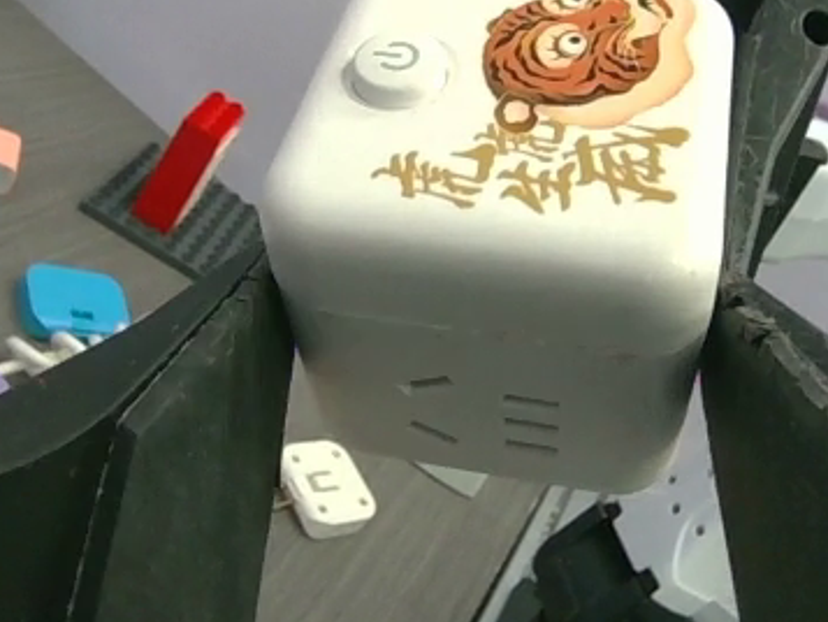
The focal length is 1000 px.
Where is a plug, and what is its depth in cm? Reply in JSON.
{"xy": [328, 493], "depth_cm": 65.3}
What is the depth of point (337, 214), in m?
0.119
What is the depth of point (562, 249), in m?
0.116
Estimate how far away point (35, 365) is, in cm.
57.6
